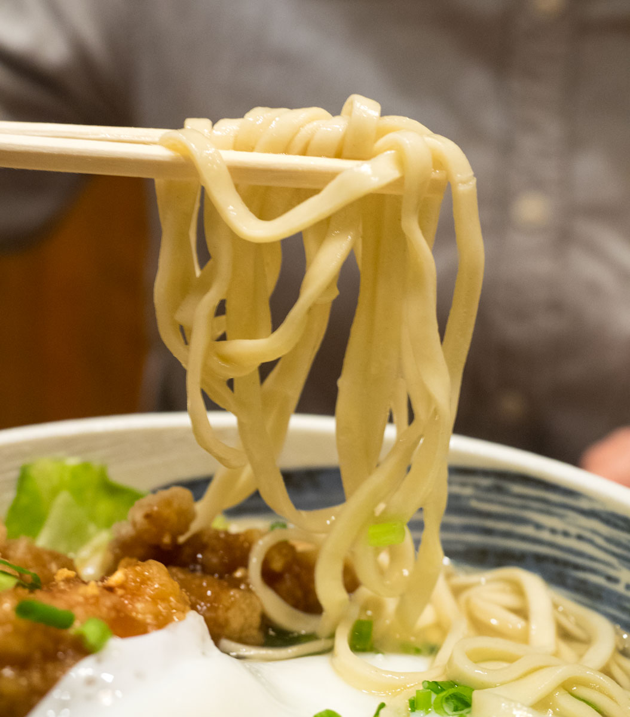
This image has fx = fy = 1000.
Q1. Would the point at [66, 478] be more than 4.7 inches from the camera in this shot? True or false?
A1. True

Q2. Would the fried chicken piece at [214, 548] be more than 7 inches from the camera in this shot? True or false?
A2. True

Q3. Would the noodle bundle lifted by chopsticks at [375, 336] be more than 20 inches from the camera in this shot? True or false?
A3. False

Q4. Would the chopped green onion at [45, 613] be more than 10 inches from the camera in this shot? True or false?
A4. False

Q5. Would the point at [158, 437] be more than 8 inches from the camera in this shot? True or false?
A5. True

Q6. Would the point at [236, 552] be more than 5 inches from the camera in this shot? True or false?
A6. True

